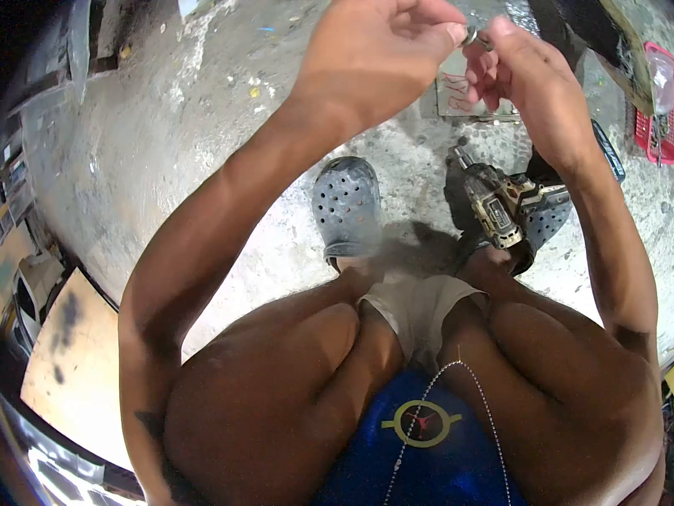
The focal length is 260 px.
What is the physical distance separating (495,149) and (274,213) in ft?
1.382

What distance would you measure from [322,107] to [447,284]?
294 mm

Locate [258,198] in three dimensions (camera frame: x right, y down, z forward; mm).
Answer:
(-48, -33, 151)

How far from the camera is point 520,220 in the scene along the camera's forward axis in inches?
11.37

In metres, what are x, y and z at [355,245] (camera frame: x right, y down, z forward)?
(0.029, -0.013, 0.411)

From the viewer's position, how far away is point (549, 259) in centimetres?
41.2

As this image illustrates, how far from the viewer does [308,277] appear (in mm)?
618

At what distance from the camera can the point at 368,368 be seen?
8.81 inches

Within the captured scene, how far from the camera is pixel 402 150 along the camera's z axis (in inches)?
14.62

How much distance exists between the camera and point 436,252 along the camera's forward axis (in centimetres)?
48.2

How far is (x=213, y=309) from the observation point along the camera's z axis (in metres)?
0.856

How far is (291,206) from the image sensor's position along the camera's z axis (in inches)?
19.36

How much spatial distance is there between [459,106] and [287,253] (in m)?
0.447

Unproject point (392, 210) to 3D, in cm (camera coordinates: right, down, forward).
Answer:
(9.7, -7.6, 44.8)

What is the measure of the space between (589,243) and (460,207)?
0.259 m

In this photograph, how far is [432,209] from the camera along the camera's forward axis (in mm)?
426

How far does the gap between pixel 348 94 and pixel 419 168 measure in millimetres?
309

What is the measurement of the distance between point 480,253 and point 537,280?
0.233 meters
